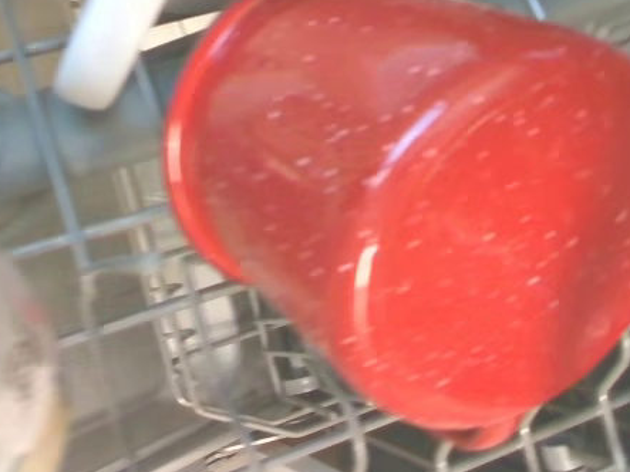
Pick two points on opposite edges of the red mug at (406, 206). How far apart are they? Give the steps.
True span ≈ 7.4 cm
Endpoints: (334, 366), (495, 10)
Span in the image = √((495 - 334)² + (366 - 10)²) = 391 px
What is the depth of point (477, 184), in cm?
14.9
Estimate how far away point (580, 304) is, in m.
0.169
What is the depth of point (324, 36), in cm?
18.0
